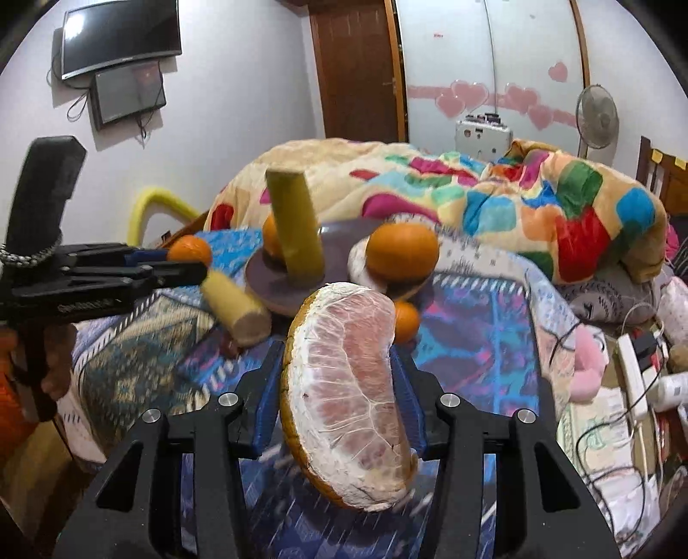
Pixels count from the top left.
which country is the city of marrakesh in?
morocco
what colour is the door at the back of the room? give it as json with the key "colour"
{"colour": "brown"}
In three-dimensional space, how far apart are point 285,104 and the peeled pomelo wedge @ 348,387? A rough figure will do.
Looks like 100 inches.
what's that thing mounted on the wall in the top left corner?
it's a flat-screen tv.
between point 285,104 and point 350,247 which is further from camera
I'd go with point 285,104.
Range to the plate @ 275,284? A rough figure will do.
Looks like 10 inches.
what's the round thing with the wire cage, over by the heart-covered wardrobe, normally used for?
it's a fan, used for blowing air to keep people cool.
